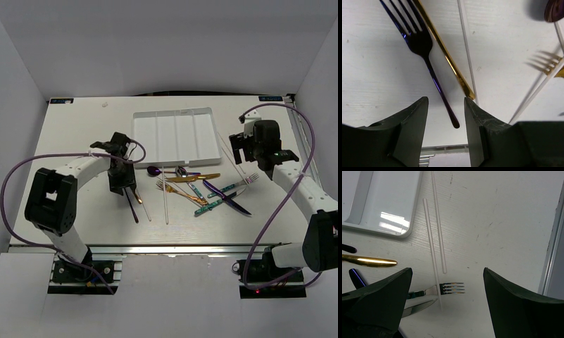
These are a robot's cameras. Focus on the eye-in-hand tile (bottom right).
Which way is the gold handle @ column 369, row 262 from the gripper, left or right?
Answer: Left.
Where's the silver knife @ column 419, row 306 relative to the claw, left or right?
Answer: Left.
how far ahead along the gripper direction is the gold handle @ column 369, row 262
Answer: 0.07 meters.
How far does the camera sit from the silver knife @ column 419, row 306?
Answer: 0.27 meters.
